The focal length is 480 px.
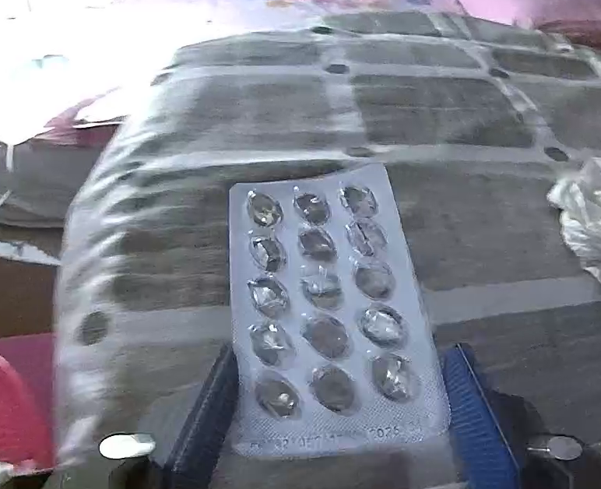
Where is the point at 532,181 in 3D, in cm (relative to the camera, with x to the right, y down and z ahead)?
(12.9, -3.5, 24.6)

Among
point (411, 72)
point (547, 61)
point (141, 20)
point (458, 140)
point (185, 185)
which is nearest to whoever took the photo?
point (185, 185)

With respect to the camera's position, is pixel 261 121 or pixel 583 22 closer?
pixel 261 121

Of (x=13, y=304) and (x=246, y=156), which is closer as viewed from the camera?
(x=246, y=156)

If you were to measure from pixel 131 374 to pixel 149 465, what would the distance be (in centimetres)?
10.0

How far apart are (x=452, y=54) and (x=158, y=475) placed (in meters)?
0.366

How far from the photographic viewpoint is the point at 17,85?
653mm

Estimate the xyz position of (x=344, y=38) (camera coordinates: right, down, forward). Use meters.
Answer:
(0.034, -0.169, 0.369)

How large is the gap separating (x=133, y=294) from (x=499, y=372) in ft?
0.493

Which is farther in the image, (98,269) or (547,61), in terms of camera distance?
(547,61)

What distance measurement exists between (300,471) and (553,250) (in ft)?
0.517

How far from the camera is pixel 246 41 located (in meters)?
0.354

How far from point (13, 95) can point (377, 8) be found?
0.643 meters

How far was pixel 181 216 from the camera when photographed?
222 mm

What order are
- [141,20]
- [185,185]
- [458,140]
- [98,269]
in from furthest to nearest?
[141,20], [458,140], [185,185], [98,269]

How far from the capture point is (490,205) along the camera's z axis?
232 mm

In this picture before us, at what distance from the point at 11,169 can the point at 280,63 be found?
1.596ft

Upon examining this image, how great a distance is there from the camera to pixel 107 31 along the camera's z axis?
0.763 meters

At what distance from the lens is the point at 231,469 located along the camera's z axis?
0.147 m

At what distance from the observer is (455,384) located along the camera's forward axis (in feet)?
0.349

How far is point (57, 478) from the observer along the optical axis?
0.246ft

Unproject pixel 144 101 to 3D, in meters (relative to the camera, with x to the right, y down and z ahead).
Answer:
(-0.105, -0.094, 0.300)

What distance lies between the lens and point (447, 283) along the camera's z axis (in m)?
0.200
